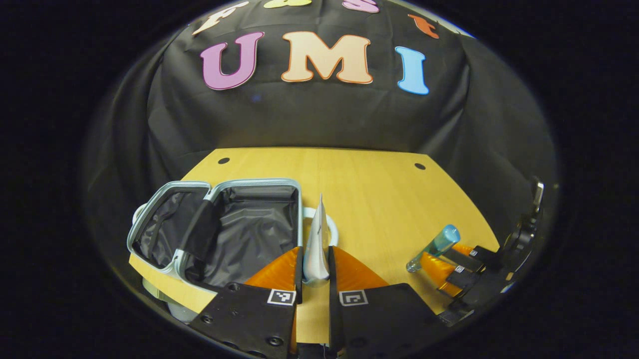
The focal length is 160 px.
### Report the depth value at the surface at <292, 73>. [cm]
~45.0 cm

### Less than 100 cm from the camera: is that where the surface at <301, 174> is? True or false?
true

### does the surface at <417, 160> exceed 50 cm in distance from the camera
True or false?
true

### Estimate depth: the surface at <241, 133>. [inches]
~24.4 in

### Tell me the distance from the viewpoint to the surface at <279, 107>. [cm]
~54.7 cm

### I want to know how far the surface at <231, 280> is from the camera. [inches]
~8.3 in

